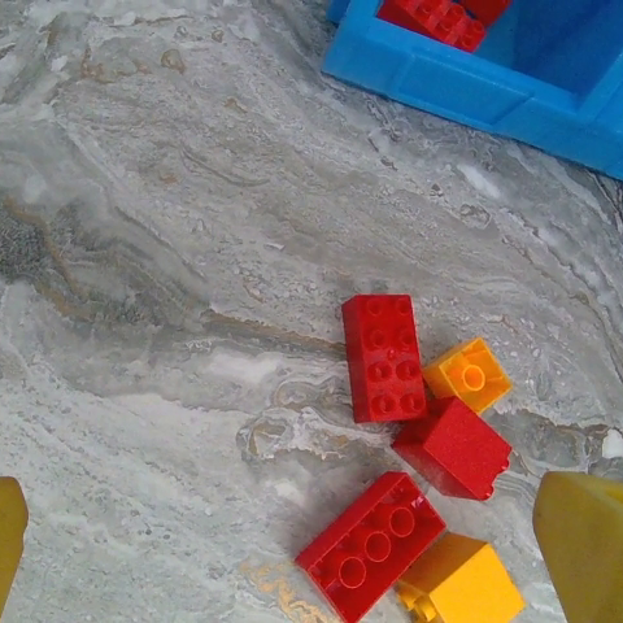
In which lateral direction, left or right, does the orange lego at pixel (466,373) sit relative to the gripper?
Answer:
right
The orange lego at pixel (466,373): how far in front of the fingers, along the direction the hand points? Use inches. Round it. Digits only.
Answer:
6
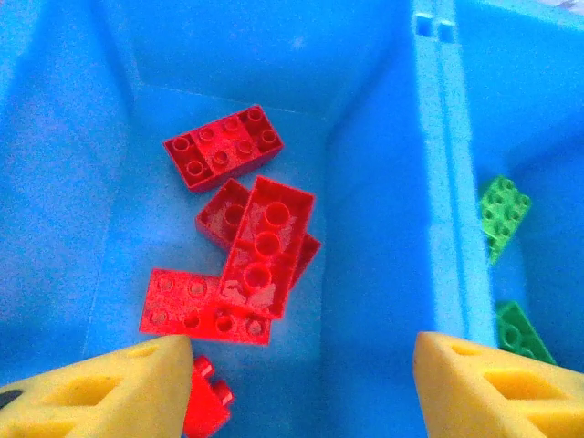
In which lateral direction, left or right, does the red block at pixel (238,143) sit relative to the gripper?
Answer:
left
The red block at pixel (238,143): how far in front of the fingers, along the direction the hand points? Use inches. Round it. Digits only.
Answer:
5
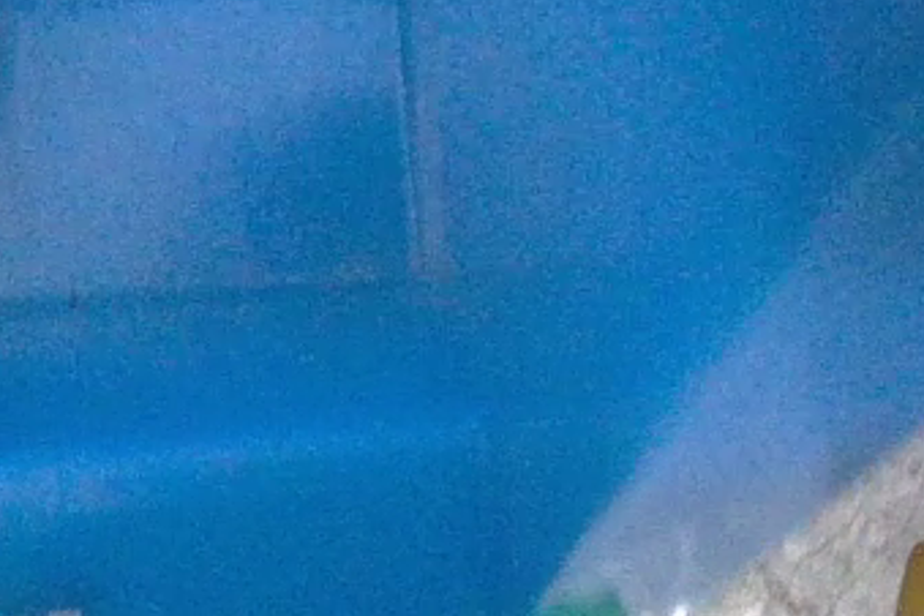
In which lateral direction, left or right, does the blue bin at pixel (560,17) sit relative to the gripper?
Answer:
right
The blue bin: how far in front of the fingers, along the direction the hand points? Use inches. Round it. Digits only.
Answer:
2
